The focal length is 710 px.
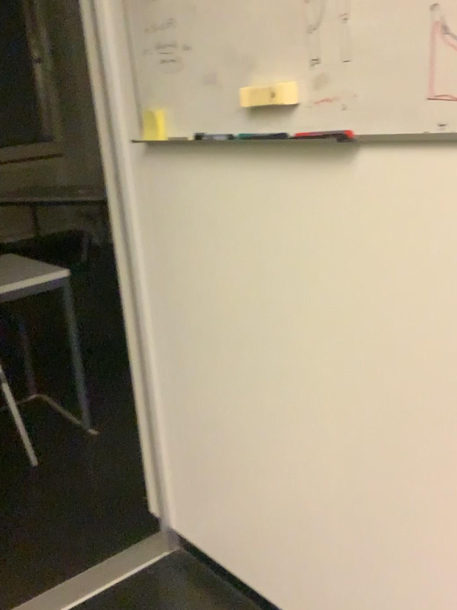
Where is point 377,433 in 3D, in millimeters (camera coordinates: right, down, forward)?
(299, 258, 1450)

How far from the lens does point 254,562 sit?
6.49ft

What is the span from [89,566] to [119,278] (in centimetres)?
90

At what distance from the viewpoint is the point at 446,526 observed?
137 cm

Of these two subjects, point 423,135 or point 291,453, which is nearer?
point 423,135

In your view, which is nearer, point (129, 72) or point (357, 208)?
point (357, 208)

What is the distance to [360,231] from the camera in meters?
1.34

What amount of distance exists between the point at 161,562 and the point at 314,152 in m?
1.42

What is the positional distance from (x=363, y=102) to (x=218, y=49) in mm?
436

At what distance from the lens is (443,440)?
4.32ft

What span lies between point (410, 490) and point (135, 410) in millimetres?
1017

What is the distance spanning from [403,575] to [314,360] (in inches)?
18.5

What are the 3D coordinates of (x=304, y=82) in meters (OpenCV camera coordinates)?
(0.14, -0.42, 1.32)

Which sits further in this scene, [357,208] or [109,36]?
[109,36]

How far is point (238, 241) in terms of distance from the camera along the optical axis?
1644mm

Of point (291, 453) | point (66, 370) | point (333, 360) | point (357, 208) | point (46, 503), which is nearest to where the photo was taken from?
point (357, 208)

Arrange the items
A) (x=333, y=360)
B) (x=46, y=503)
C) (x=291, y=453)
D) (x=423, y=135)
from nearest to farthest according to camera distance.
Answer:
(x=423, y=135), (x=333, y=360), (x=291, y=453), (x=46, y=503)

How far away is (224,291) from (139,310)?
424mm

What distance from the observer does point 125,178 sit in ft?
6.28

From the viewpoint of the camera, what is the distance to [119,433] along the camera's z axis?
306 cm

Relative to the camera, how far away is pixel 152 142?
1808mm

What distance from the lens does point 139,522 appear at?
2.45 m

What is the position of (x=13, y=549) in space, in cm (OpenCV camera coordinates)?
(-70, 79, 236)
